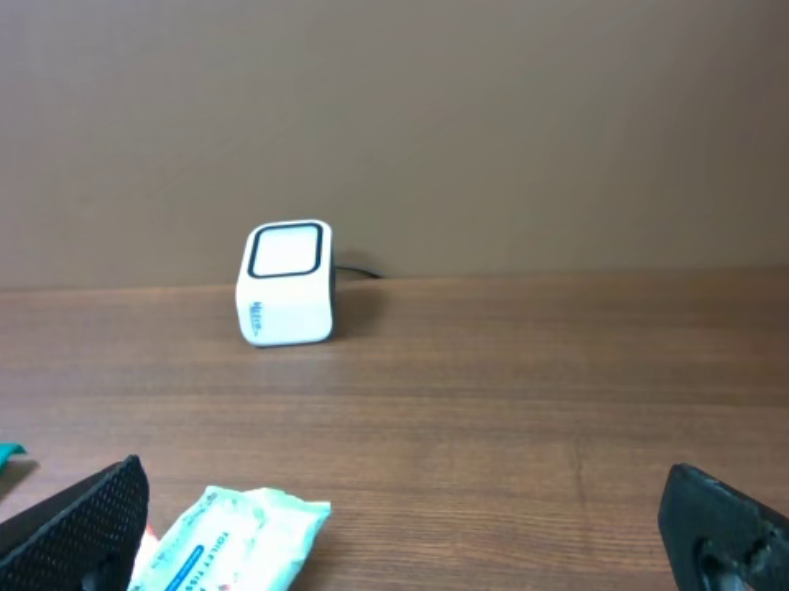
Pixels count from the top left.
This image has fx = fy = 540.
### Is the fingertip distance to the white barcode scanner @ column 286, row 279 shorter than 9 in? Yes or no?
No.

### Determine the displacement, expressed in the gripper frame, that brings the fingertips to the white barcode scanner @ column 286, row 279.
Left 4.5 in, down 5.0 in, forward 15.6 in.

